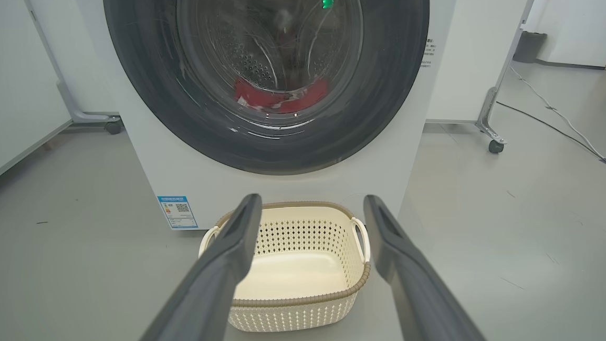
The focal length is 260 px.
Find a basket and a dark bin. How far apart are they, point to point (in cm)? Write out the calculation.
Basket: pixel (299, 287), depth ≈ 53.0 cm
Dark bin: pixel (530, 42), depth ≈ 220.0 cm
Offset across the image ≈ 240.3 cm
Depth offset = 220.0 - 53.0 = 167.0 cm
Total distance = sqrt(offset across the image^2 + depth offset^2) = sqrt(240.3^2 + 167.0^2) = 292.6 cm
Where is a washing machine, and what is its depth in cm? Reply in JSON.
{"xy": [269, 69], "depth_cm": 48.4}
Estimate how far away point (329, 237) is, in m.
0.568
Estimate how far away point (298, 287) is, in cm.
53.0
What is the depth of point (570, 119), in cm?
134.3
